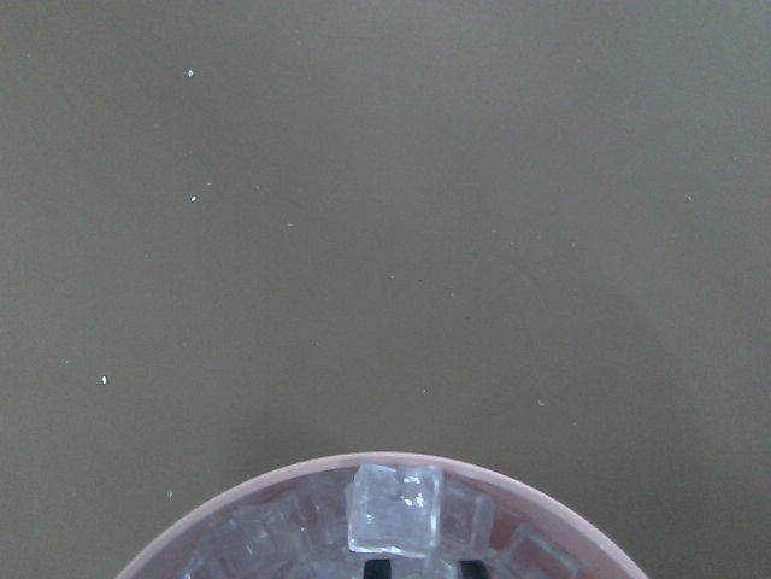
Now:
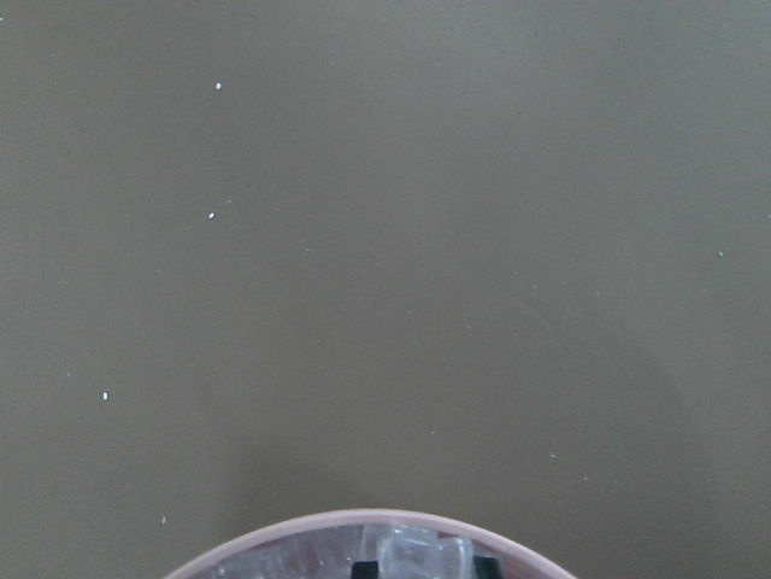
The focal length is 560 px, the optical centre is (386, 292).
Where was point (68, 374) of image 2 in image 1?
[66, 362]
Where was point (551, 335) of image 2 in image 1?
[531, 289]
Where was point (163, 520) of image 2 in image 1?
[169, 494]
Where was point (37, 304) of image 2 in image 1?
[32, 297]
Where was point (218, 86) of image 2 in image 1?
[190, 73]
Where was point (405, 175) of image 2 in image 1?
[379, 145]
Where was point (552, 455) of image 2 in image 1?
[541, 403]
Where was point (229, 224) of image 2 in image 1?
[211, 206]
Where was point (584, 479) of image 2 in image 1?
[574, 424]
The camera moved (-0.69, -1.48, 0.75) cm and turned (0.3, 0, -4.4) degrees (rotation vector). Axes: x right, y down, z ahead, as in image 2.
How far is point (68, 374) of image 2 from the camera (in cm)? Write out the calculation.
Same point in image 1: (66, 362)
Lens distortion: small
With the camera's turn undone = (66, 362) rotated by (-0.3, 0, 4.4) degrees = (61, 340)
Parallax in y = 340 - 374 = -34 px
Pixels from centre = 340 - 292 = 48 px
Depth = (focal length × move down - pixels from centre × move ahead) / parallax = (560 × (-1.48) - 48 × 0.75) / (-34) = (-828.8 - 36) / (-34) = -864.8 / (-34) = 25.4 cm
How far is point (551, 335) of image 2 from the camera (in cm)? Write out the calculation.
Same point in image 1: (531, 289)
Lens distortion: small
With the camera's turn undone = (531, 289) rotated by (-0.3, 0, 4.4) degrees = (531, 303)
Parallax in y = 303 - 335 = -32 px
Pixels from centre = 303 - 292 = 11 px
Depth = (focal length × move down - pixels from centre × move ahead) / parallax = (560 × (-1.48) - 11 × 0.75) / (-32) = (-828.8 - 8.25) / (-32) = -837.05 / (-32) = 26.2 cm
